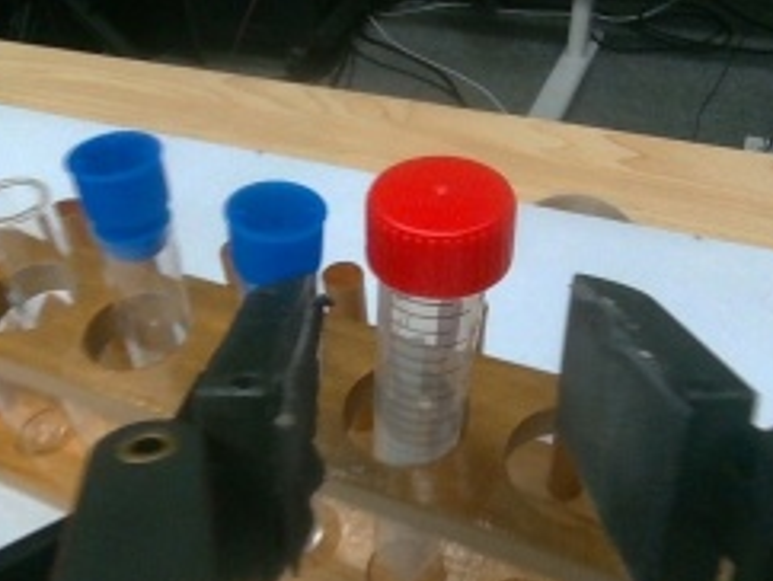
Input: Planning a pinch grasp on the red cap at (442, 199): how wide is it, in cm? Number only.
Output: 1.9
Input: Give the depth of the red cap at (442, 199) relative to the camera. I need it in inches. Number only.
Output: 3.7
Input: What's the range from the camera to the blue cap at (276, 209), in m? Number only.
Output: 0.114
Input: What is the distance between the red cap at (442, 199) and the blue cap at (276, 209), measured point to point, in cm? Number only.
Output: 3.1
